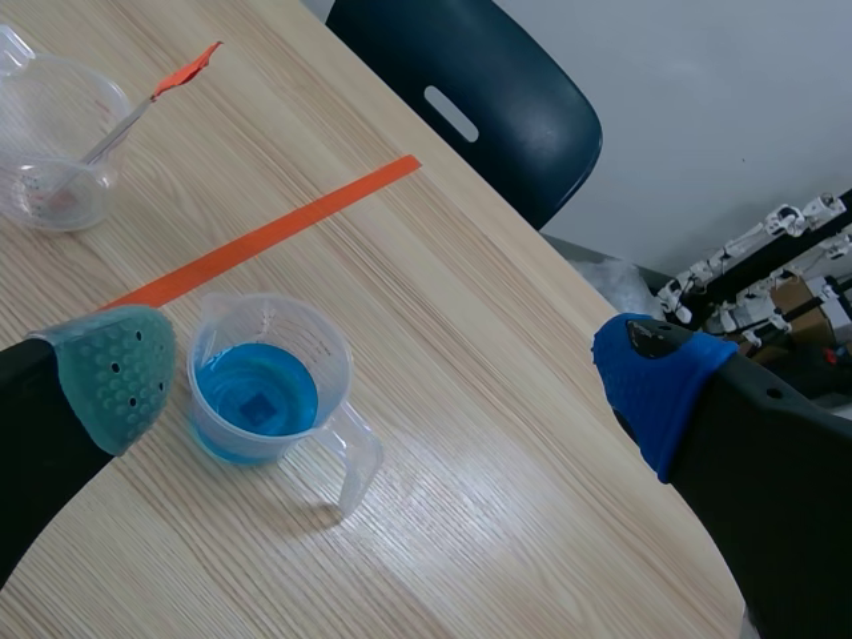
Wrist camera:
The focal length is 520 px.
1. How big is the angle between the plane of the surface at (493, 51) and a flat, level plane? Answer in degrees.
41
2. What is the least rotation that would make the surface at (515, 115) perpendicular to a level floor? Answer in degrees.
29
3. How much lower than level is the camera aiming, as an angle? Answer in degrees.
50
